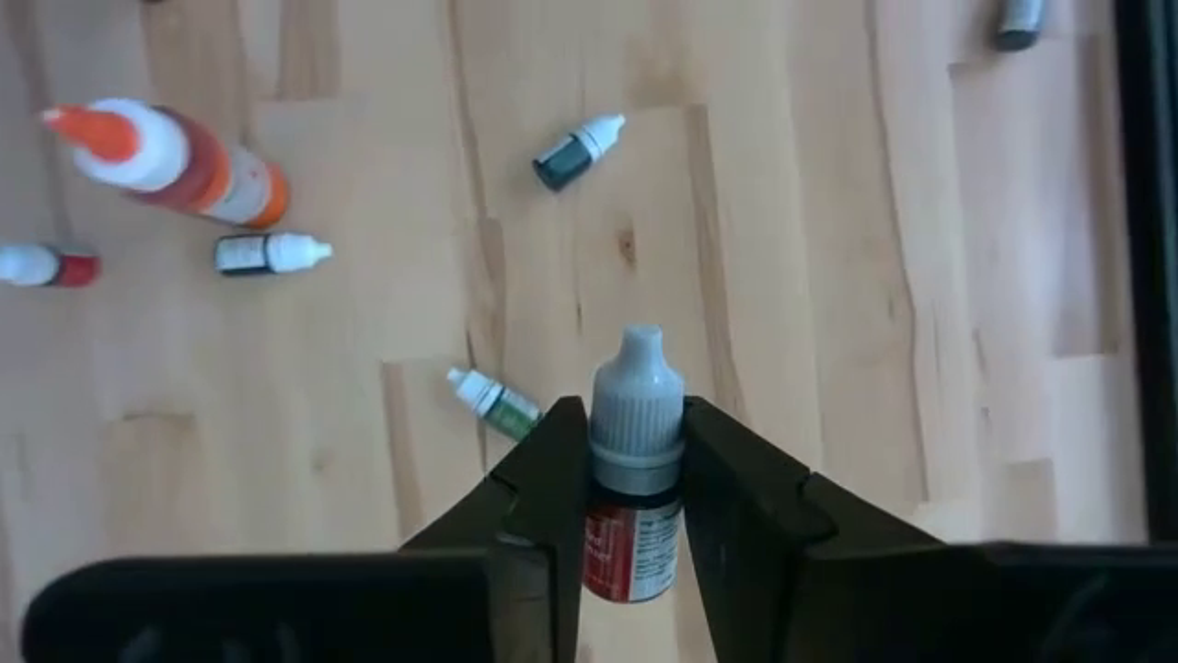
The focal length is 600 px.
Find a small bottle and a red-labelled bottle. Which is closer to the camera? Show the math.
Small bottle: pixel (586, 144), depth ≈ 28.0 cm
Red-labelled bottle: pixel (150, 153), depth ≈ 19.0 cm
Compare the depths: 19.0 < 28.0
Answer: red-labelled bottle
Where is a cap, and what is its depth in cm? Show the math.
Position in the image: (635, 420)
Opposite edges: (635, 469), (639, 327)
Span in the image = √((639 − 635)² + (469 − 327)²) = 142 px
True span ≈ 2.2 cm
Depth = focal length × true span ÷ span in the image = 600 × 2.2 ÷ 142 = 9.3 cm
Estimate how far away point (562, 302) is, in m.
0.299
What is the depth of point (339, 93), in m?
0.285
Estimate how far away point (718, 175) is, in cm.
30.4
